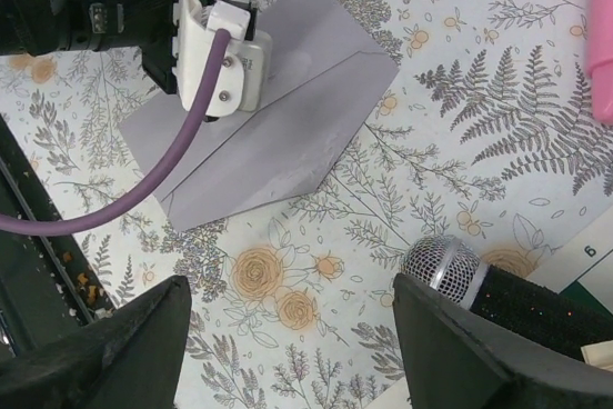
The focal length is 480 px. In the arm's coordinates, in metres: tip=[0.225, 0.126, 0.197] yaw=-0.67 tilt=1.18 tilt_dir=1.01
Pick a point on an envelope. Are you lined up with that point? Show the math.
Envelope: at (260, 158)
Spot straight below the gripper: (371, 330)
Offset right in the picture ~ -0.082 m
Offset up in the picture ~ 0.137 m
Picture right, in the arm's axes = (cos(yaw), sin(yaw)) = (cos(-0.67), sin(-0.67)) = (0.784, -0.621)
Picture up, in the arm's axes = (-sin(yaw), cos(yaw)) = (0.621, 0.784)
Move = offset right * picture right + offset up * picture up = -0.082 * (0.784, -0.621) + 0.137 * (0.621, 0.784) = (0.021, 0.158) m
New position = tip + move = (0.225, 0.126) + (0.021, 0.158) = (0.246, 0.284) m
Length of the move = sqrt(0.021**2 + 0.158**2) = 0.159 m
Lined up (within 0.02 m)? 0.159 >= 0.02, so no
